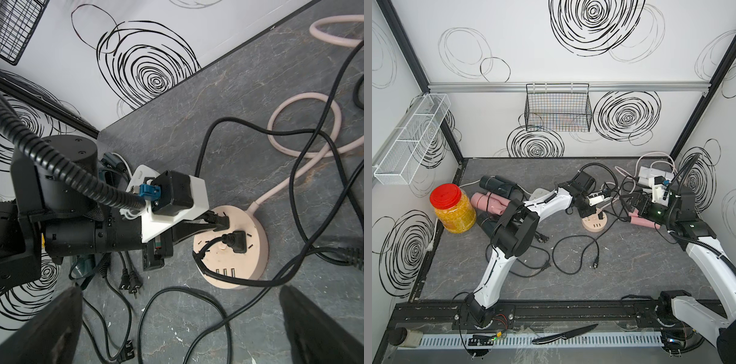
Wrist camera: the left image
1. For pointing straight at the ribbed black hose at (x=34, y=146), is the needed shift up or down in the camera frame?
In image space, the end effector points at the ribbed black hose at (x=34, y=146) after moving up.
2. To get the tool pointing straight at the blue connector at (x=149, y=189), which way do I go and by how much?
In the wrist camera view, aligning the jaws with the blue connector at (x=149, y=189) takes a move of 2.8 centimeters to the left and 0.6 centimeters up.
3. Side of the ribbed black hose at (x=34, y=146) with respect to the end effector: left or right?
To grasp the ribbed black hose at (x=34, y=146), the jaws have to slide left.
4. How big is the gap between the gripper tips and the white bracket at (x=180, y=217)?
The distance from the fingertips to the white bracket at (x=180, y=217) is 9.7 centimeters.
5. How much approach distance remains between the fingertips and the ribbed black hose at (x=34, y=146)?
To be level with the ribbed black hose at (x=34, y=146), the gripper must still advance 3.4 centimeters.
6. Forward gap along the approach axis between gripper tips and the blue connector at (x=149, y=189)?
The approach-axis offset between the TCP and the blue connector at (x=149, y=189) is 8.5 centimeters.
